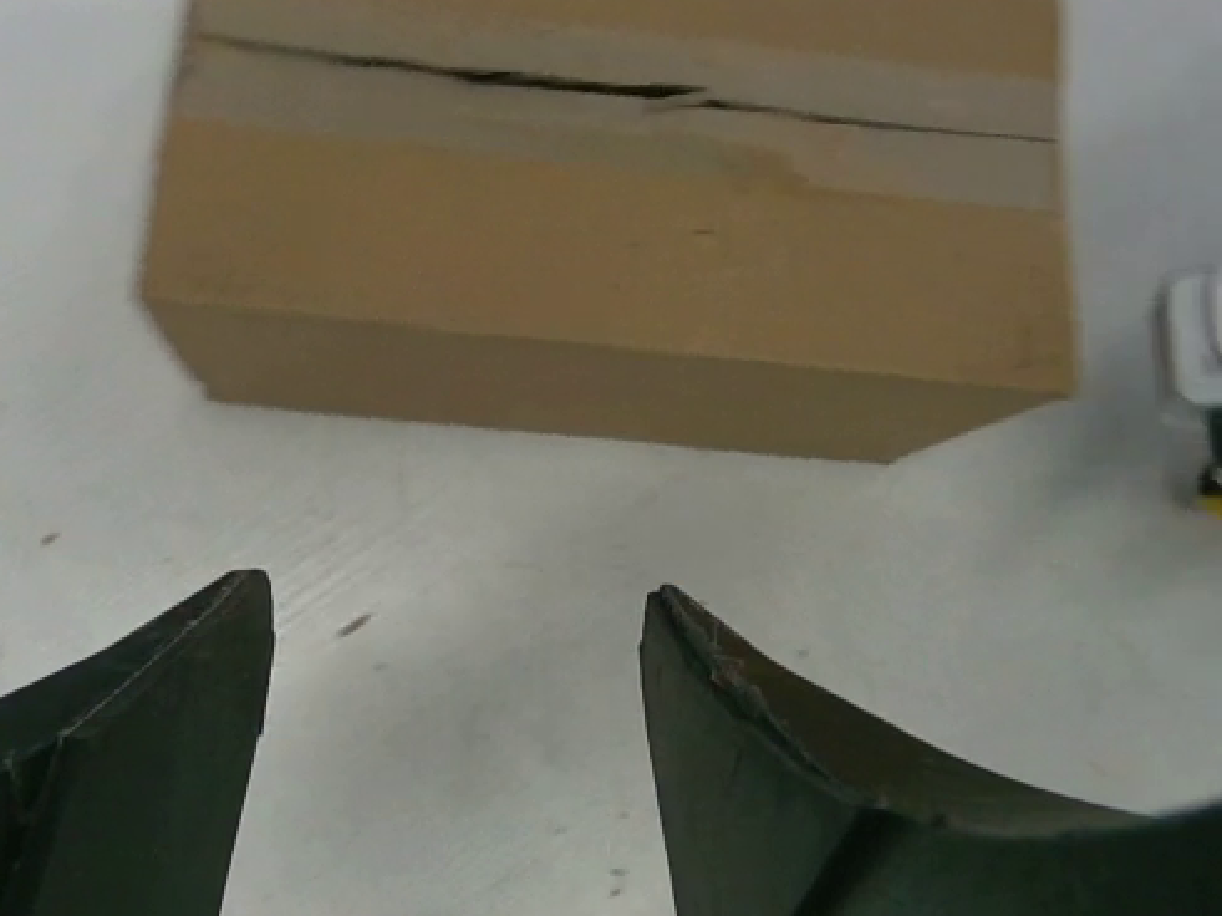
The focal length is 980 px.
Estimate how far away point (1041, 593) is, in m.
0.381
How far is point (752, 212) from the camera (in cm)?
27.9
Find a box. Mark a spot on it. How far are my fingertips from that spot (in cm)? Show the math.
Where the fingertips would meet: at (452, 604), depth ≈ 14.9 cm
Box: at (615, 257), depth ≈ 27.1 cm
Ahead = object depth − fingertip depth = 27.1 − 14.9 = 12.2 cm
Right of the fingertips ≈ 4.1 cm
Down from the fingertips ≈ -8.2 cm
Distance = √(ahead² + right² + down²) = √(12.2² + 4.1² + (-8.2)²) = 15.3 cm
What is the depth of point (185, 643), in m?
0.111
